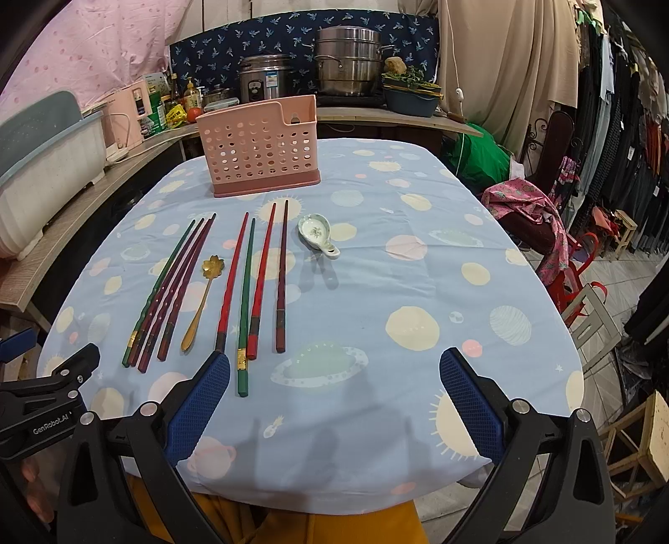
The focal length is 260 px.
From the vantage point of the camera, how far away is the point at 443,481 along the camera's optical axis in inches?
4.95

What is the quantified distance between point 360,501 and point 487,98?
1.60 metres

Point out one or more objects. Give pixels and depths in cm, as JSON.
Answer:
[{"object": "blue patterned tablecloth", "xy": [397, 272], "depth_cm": 26.1}, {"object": "rice cooker", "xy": [265, 80], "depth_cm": 81.0}, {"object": "gold flower-bowled spoon", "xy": [203, 296], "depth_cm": 24.2}, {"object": "pink perforated utensil holder", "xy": [259, 146], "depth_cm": 34.2}, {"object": "white ceramic soup spoon", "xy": [319, 234], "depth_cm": 30.4}]

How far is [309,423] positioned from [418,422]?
0.255 feet

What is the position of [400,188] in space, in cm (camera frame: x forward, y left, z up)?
(38.9, -10.3, 14.9)

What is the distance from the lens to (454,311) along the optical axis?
22.5 centimetres

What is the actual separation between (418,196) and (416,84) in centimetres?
66.0

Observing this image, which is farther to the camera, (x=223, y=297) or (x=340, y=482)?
(x=223, y=297)

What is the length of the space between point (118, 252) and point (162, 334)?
22.2 centimetres

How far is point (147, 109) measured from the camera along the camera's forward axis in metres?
0.57

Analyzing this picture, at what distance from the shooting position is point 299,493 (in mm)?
125

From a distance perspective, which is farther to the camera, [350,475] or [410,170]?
[410,170]

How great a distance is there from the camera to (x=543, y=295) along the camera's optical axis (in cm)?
23.3

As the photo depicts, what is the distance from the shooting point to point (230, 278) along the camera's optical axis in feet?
0.83

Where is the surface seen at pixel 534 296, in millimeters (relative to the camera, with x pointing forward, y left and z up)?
(233, -228, -17)

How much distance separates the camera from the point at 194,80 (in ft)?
3.09

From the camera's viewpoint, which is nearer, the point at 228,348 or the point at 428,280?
the point at 228,348

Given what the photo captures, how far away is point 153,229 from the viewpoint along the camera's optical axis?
337 mm
